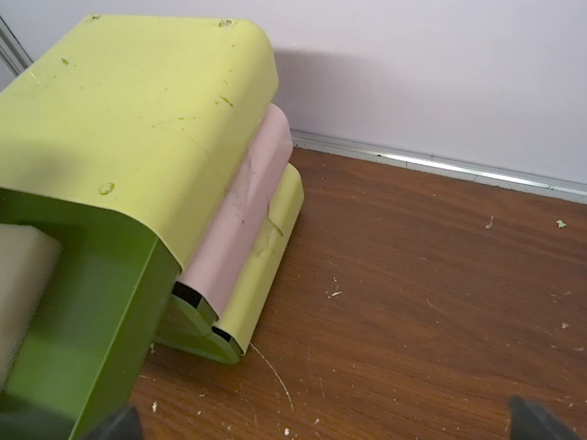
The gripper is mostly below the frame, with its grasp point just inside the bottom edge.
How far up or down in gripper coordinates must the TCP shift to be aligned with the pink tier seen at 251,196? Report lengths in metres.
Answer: Down 0.059 m
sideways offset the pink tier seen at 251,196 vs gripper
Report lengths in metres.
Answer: Left 0.058 m
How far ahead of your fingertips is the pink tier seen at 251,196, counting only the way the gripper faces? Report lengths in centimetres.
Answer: 25.2 cm
